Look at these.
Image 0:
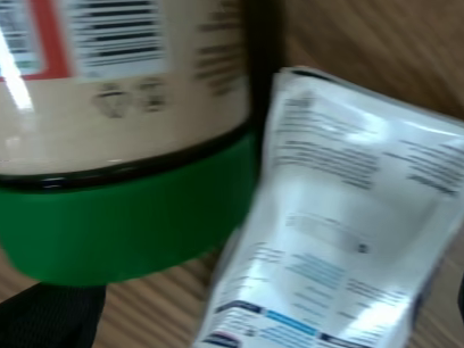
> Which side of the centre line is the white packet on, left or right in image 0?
Right
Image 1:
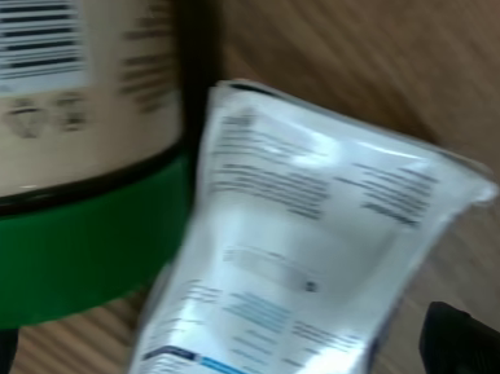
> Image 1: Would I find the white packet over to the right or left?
Right
